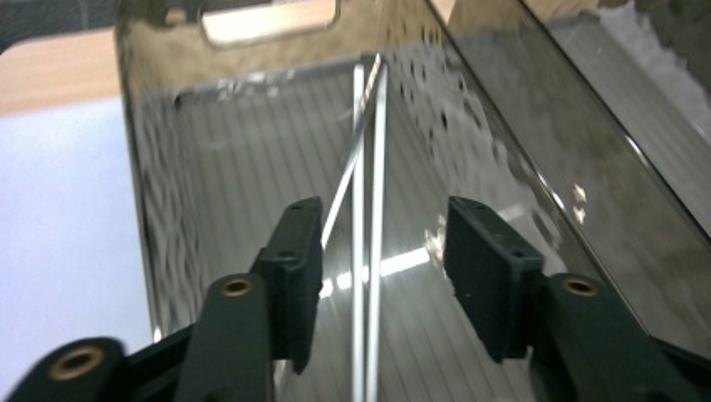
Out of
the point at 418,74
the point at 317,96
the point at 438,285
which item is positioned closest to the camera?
the point at 438,285

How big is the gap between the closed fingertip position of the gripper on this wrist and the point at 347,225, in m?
0.099

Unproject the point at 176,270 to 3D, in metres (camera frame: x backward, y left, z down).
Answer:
(-0.146, 0.072, 0.028)

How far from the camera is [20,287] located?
0.611 ft

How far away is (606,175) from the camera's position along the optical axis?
6.83 inches

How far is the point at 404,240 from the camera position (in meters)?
0.210

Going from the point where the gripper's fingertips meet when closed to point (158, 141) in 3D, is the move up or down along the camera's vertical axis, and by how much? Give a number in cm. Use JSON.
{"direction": "up", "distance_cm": 3.7}

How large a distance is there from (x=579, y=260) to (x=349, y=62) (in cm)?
19.9

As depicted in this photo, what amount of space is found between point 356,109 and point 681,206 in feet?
0.583

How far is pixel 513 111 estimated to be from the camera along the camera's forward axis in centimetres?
22.4

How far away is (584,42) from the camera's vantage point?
298 mm

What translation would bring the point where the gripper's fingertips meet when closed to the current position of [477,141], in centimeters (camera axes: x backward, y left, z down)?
(-6.9, -5.2, -3.8)

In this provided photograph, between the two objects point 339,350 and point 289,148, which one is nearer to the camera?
point 339,350

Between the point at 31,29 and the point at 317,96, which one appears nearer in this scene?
the point at 317,96

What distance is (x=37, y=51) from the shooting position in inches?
11.12

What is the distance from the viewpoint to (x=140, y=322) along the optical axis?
0.183 meters

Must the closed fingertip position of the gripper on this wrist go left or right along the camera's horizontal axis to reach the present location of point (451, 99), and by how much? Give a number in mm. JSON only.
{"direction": "right", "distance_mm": 42}

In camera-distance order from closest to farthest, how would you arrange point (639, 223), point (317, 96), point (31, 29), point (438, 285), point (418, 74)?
point (639, 223), point (438, 285), point (418, 74), point (317, 96), point (31, 29)

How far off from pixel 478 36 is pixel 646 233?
0.154 meters

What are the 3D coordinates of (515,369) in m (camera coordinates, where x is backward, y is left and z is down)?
(-0.184, -0.082, 0.085)

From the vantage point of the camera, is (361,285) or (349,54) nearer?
(361,285)

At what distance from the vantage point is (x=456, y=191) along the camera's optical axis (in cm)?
21.7

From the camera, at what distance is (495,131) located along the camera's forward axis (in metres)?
0.166

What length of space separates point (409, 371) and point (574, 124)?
0.489 ft

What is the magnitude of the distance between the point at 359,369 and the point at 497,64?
0.197 metres

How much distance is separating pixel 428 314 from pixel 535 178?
0.089 meters

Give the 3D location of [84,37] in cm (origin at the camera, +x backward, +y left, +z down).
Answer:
(-29.3, 21.9, -13.3)
